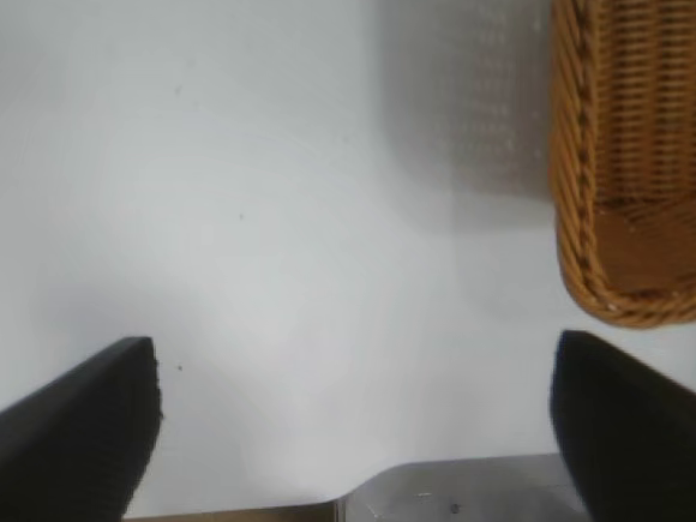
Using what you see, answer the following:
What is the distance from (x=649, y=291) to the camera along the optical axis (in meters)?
0.265

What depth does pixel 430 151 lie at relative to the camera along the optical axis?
326mm

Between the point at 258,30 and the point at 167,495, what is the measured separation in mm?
265

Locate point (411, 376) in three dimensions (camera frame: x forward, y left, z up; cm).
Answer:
(36.3, -3.7, -6.7)

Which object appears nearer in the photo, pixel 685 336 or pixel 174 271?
pixel 174 271

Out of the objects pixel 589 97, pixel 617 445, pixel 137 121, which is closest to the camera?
pixel 617 445

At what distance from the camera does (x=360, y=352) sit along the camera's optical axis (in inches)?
14.02

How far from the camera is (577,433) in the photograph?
11.3cm

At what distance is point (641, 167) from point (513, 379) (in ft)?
0.462

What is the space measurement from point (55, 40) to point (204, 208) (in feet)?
0.338

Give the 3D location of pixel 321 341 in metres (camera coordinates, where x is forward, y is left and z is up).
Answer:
(0.352, 0.015, -0.045)

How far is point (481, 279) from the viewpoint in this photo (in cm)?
35.0

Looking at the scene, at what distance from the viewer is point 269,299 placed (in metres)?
0.342

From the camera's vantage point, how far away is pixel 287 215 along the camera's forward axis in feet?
1.080

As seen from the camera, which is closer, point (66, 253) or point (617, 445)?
point (617, 445)

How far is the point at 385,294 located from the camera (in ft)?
1.139

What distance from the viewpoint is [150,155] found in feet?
1.030

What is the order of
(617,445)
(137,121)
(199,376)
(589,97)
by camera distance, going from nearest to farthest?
1. (617,445)
2. (589,97)
3. (137,121)
4. (199,376)

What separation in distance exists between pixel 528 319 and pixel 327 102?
169 mm

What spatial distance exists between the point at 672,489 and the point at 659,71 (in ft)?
0.918

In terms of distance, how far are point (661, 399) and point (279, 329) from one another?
27.1 cm

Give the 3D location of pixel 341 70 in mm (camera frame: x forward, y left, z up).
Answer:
(310, 3, 96)

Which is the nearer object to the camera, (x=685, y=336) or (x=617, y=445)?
(x=617, y=445)
